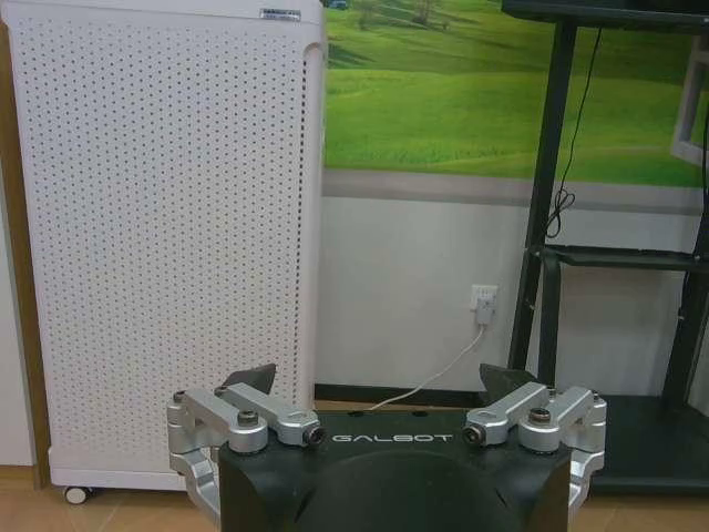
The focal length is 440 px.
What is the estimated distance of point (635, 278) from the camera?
1.39 metres

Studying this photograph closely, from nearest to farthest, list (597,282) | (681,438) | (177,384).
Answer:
(177,384), (681,438), (597,282)

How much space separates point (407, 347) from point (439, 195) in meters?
0.51

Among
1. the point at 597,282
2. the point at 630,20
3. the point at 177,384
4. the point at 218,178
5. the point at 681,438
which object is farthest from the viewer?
the point at 597,282

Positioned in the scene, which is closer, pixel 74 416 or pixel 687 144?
pixel 74 416

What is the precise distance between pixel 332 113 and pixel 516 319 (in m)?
0.81

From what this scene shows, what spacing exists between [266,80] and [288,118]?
0.245 ft

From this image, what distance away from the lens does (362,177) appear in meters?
1.32

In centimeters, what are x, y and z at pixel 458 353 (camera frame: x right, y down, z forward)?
(34.1, 27.0, 145.4)

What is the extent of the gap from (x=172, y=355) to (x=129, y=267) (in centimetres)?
19.6

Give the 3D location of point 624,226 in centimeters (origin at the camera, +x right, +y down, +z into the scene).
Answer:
(84.3, -14.3, 135.9)

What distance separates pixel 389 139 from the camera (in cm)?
130.0

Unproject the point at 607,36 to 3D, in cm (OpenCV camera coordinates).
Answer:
(71.9, -67.4, 123.1)

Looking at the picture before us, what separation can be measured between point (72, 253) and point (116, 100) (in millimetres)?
307

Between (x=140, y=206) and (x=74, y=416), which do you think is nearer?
(x=140, y=206)

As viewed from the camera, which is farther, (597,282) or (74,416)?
(597,282)

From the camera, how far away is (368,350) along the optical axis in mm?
1453

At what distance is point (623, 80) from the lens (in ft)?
4.13

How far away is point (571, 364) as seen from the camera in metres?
1.46

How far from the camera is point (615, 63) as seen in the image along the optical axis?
1.25 metres

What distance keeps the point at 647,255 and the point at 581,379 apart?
501mm

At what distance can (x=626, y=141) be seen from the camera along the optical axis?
1299 millimetres

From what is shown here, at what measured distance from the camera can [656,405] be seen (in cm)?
139.5
